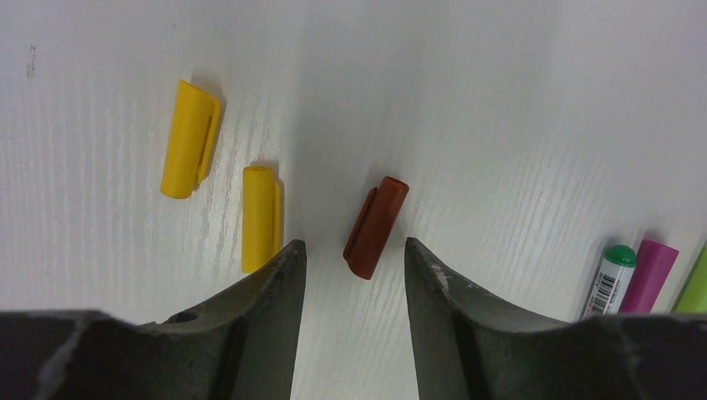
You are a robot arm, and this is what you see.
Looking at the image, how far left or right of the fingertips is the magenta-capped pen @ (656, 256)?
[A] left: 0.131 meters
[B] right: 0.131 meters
B
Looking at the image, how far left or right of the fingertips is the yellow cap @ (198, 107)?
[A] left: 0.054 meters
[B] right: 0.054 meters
A
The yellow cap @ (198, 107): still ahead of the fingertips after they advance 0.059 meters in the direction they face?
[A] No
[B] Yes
A
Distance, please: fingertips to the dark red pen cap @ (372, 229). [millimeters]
12 millimeters
